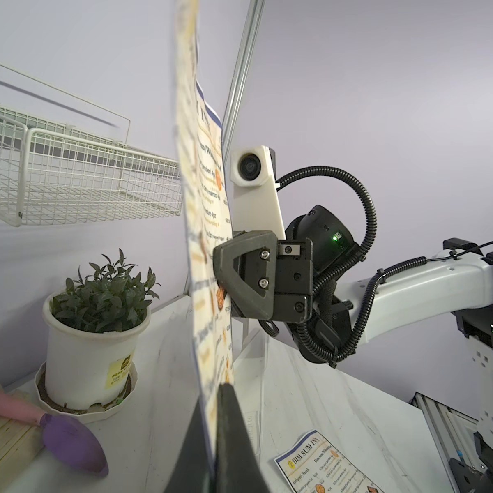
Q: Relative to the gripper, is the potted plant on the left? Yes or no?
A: yes
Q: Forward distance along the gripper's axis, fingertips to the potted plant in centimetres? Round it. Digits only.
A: 27
